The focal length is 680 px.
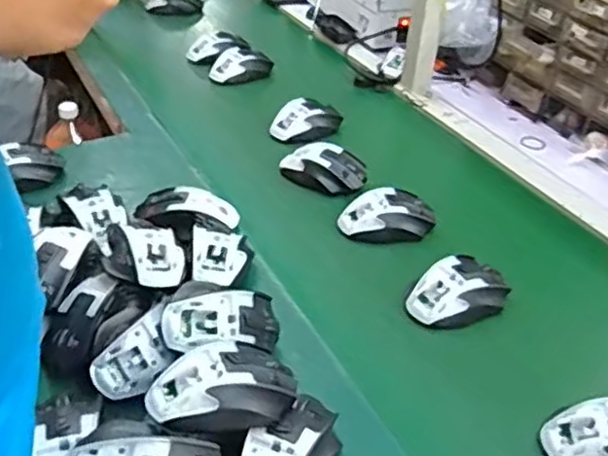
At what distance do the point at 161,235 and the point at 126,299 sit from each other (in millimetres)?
71

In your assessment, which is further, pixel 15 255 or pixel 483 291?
pixel 483 291

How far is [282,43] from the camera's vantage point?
1.54 meters

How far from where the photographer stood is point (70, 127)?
1229mm

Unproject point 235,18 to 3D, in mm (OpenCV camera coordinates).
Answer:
(-161, -494, 1592)

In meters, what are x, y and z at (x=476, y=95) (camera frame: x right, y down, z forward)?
(0.299, -0.230, 1.178)

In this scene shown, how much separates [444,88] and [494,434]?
72.6 centimetres

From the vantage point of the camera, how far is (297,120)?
100.4cm

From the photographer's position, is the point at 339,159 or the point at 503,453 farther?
the point at 339,159

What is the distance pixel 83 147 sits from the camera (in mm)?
953

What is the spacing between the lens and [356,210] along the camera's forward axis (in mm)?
831

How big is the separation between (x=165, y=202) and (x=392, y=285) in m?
0.28

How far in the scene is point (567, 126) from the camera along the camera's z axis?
1.09 metres

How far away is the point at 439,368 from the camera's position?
669 millimetres

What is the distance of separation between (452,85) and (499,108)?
0.334 ft

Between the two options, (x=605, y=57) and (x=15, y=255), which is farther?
(x=605, y=57)

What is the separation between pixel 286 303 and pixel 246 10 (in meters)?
1.08

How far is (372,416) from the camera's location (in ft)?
2.01

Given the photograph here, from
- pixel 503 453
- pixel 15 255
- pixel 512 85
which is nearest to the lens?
pixel 15 255

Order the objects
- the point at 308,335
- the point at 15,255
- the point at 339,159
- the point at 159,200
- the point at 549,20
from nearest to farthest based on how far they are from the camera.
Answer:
the point at 15,255 < the point at 308,335 < the point at 159,200 < the point at 339,159 < the point at 549,20

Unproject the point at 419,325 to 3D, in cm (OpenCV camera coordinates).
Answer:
(12.0, 10.0, 71.5)

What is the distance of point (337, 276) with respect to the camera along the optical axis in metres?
0.75

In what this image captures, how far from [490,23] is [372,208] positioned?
1.695ft
